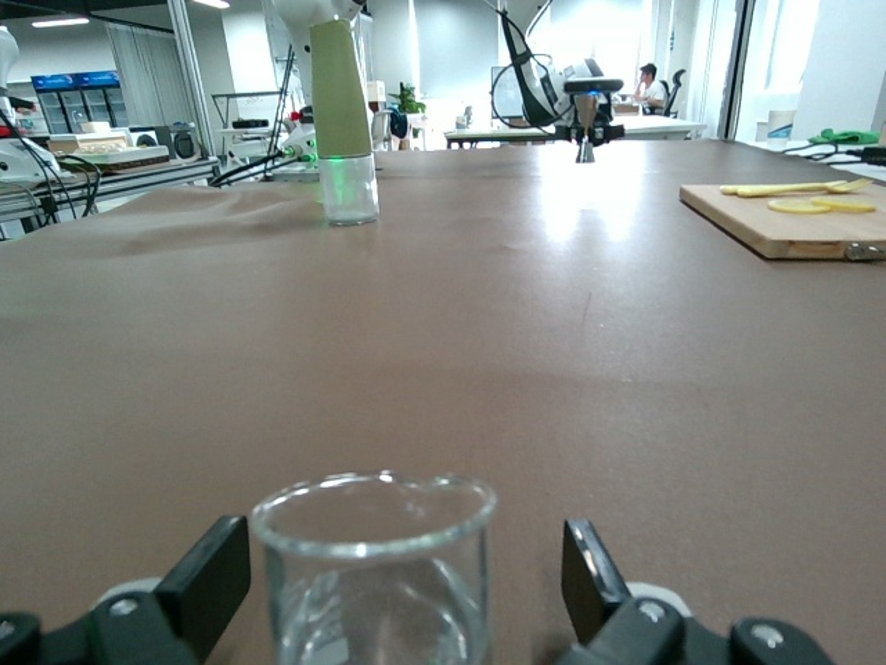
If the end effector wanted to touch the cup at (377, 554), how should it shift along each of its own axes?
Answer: The move is 1.1 cm left, 0.8 cm down and 0.1 cm forward.
